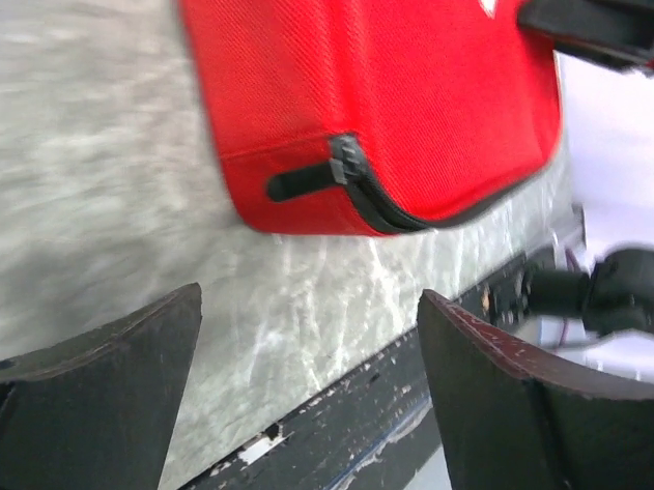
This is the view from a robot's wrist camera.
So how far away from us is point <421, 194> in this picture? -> Around 18.0 centimeters.
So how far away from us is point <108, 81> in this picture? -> Around 16.9 centimeters.
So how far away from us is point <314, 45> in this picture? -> Around 15.0 centimeters.
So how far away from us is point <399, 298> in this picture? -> Around 31.9 centimeters.
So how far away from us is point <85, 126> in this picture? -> Around 16.4 centimeters.
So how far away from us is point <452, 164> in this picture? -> Around 19.7 centimeters.
